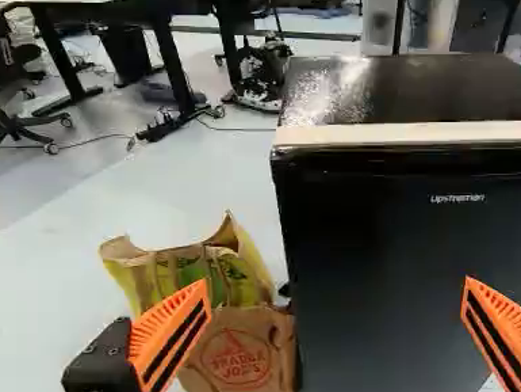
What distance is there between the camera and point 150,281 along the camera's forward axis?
1077 millimetres

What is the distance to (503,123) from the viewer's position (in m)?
0.38

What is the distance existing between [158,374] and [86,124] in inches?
110.53

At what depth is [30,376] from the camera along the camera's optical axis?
1.09 meters

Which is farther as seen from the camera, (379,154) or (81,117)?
(81,117)

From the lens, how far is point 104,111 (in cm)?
279.1

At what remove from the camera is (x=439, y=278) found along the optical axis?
0.46m

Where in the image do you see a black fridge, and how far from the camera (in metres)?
(394, 271), 0.457 metres

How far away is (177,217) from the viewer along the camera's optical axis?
5.282ft

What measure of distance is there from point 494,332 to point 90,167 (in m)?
2.25

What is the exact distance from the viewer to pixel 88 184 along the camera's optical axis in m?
1.96

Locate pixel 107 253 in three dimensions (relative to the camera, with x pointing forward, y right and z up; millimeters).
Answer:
(1036, -425, -166)

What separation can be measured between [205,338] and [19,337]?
2.581ft

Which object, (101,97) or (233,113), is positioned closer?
(233,113)

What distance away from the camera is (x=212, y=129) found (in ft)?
7.58

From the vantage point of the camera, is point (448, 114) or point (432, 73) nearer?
point (448, 114)

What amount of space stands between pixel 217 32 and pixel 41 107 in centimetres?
244.9

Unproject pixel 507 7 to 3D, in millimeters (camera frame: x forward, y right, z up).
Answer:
(2229, 1905, 1480)
